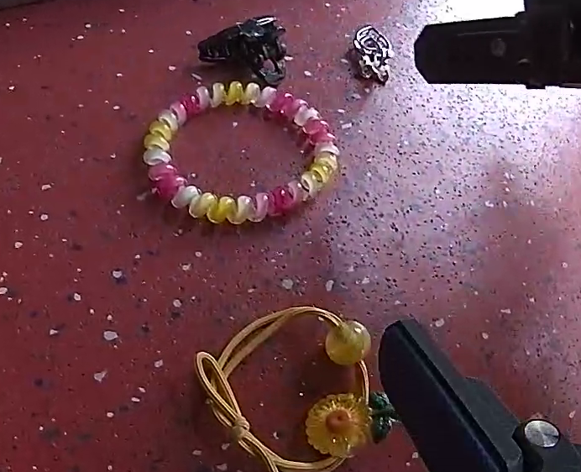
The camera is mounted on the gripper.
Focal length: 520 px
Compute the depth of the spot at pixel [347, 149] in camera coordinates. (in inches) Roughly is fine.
about 8 inches
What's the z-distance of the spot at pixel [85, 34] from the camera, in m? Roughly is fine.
about 0.20 meters
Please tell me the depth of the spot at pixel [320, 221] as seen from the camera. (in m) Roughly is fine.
about 0.18 meters
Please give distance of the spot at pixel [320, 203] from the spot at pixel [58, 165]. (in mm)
about 94 millimeters
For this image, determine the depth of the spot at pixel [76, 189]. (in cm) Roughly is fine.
about 16 centimeters
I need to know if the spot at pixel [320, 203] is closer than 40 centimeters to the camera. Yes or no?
yes
